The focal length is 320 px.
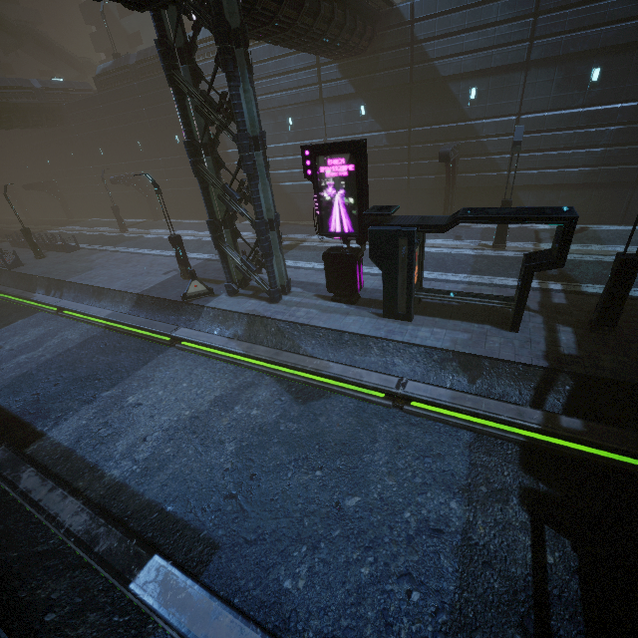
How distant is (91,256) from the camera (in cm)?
2509

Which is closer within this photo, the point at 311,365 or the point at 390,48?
the point at 311,365

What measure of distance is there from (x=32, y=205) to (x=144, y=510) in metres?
59.0

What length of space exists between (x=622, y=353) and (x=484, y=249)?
367 inches

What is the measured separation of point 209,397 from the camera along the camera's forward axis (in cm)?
1115

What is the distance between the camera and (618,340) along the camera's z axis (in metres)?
9.66

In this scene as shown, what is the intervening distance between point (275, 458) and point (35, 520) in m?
6.01

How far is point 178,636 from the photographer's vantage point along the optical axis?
5602 mm

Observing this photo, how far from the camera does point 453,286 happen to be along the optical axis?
13883mm

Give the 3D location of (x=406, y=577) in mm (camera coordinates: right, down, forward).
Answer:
(1676, 4970, 6129)

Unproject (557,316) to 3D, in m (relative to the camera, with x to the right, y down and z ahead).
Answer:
(8.30, -0.09, 11.09)

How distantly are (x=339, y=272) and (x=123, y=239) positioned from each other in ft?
82.4

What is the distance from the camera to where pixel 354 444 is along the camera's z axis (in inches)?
348

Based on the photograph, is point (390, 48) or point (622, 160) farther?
point (390, 48)

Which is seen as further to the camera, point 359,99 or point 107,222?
point 107,222

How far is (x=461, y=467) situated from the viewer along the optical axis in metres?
7.92

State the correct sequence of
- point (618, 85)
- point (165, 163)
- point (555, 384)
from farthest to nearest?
point (165, 163) → point (618, 85) → point (555, 384)

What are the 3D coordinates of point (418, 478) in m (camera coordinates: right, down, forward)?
(2.43, 3.89, 7.80)

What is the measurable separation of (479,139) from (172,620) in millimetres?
24003

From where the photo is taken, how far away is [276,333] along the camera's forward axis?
520 inches

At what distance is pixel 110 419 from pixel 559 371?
14040mm

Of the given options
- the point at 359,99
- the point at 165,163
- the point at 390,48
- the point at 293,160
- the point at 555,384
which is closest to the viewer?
the point at 555,384

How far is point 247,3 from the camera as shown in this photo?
10539 mm
